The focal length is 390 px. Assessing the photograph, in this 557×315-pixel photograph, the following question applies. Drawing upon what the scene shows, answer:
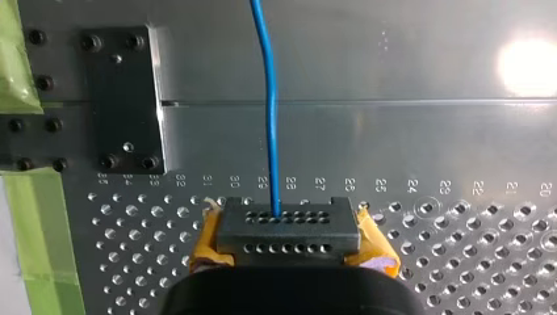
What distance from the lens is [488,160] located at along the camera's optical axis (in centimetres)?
24.8

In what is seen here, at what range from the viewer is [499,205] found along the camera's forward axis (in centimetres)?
25.4

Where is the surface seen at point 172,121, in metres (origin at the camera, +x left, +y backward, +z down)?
(0.074, -0.272, -0.032)

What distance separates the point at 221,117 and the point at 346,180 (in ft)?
0.31

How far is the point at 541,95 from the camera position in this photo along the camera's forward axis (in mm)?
232

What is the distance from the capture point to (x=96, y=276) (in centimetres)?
31.9

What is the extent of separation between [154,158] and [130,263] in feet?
0.31

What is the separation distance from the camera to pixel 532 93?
0.763 ft

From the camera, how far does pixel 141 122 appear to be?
271 mm

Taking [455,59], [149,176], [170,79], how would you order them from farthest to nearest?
[149,176] > [170,79] > [455,59]

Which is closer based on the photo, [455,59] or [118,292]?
[455,59]

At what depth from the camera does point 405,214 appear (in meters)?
0.27

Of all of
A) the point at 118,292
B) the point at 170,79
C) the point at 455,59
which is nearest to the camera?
the point at 455,59

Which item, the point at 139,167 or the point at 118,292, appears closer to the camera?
the point at 139,167

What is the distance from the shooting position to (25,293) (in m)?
0.33

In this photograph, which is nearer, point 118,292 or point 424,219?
point 424,219

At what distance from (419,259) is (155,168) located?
0.19m

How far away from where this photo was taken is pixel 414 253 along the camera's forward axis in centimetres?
27.2

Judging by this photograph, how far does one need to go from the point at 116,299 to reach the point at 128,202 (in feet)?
0.29

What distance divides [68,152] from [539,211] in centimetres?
32.3

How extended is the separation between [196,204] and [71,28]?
0.14 m

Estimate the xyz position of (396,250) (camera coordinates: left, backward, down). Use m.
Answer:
(-0.080, -0.274, 0.056)

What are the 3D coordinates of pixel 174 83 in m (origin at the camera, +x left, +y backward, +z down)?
(0.071, -0.264, -0.057)
